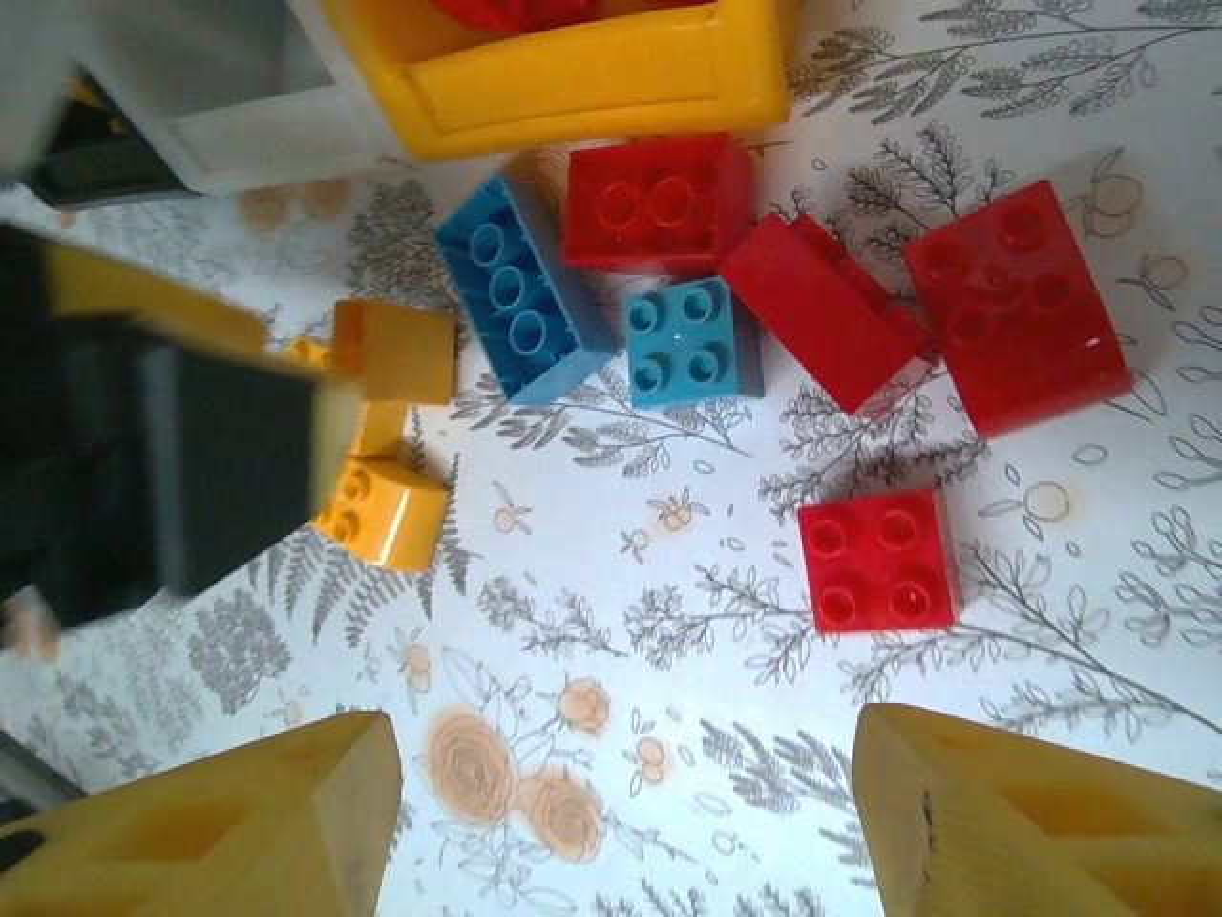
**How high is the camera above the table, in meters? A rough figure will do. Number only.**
0.20

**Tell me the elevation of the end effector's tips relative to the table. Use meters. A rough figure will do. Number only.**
0.12

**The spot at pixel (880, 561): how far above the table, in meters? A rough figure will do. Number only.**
0.02

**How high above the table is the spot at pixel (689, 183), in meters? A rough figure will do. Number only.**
0.02

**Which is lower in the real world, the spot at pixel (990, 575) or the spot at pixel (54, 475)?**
spot at pixel (990, 575)

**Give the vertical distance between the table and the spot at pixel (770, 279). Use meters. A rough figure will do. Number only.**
0.03

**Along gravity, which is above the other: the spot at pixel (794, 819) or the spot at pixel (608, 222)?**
spot at pixel (608, 222)

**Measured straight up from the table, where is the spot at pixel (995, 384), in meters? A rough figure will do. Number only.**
0.02

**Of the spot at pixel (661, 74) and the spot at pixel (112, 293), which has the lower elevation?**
spot at pixel (661, 74)

